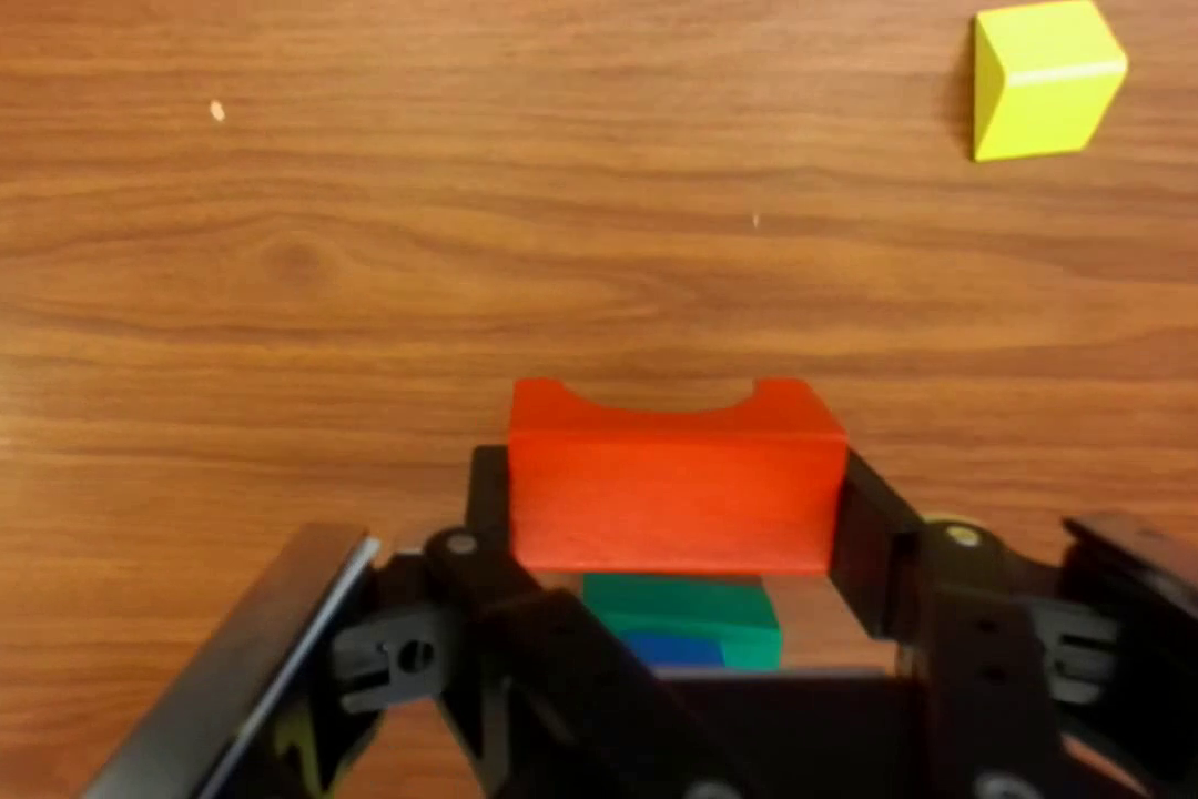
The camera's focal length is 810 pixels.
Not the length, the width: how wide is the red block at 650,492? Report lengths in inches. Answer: 1.2 inches.
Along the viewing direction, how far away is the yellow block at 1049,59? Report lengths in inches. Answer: 8.2 inches.
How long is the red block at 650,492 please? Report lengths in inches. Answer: 2.4 inches.
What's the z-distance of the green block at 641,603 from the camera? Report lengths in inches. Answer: 9.9 inches.
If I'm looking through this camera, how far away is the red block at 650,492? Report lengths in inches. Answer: 6.0 inches.
